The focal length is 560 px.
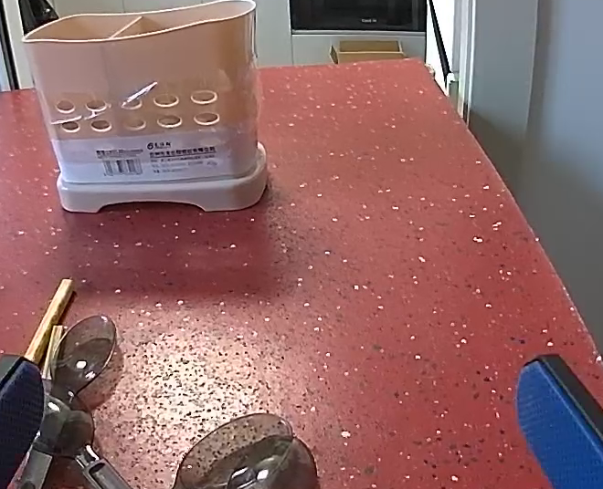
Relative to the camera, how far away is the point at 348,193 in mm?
394

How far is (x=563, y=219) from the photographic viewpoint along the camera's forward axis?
613 millimetres

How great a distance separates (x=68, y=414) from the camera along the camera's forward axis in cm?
21.9

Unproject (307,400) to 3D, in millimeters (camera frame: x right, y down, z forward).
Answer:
(3, 69, 243)

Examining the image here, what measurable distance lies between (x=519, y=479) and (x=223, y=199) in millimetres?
259

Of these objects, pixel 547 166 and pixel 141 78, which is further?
pixel 547 166

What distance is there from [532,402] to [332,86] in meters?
0.53

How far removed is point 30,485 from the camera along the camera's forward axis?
192 mm

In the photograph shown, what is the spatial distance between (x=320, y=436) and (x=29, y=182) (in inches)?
13.59

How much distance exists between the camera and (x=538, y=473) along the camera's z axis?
0.20 m

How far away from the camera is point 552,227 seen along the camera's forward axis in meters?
0.62

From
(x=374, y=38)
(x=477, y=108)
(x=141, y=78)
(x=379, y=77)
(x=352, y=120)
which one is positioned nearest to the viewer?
(x=141, y=78)

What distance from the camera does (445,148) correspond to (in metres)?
0.45

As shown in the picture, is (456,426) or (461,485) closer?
(461,485)

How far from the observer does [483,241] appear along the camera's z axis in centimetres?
33.7

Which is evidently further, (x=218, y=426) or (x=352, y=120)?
(x=352, y=120)

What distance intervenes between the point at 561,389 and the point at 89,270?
29.5 centimetres

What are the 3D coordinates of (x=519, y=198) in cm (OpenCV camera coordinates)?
(25.0, -5.0, 61.0)

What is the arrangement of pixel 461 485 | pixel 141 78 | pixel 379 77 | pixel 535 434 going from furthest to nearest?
pixel 379 77
pixel 141 78
pixel 461 485
pixel 535 434

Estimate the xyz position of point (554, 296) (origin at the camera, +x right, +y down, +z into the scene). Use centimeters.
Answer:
(13.8, 3.1, 28.6)

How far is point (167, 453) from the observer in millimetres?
220

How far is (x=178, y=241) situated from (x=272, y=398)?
145 mm

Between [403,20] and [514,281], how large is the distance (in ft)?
6.04
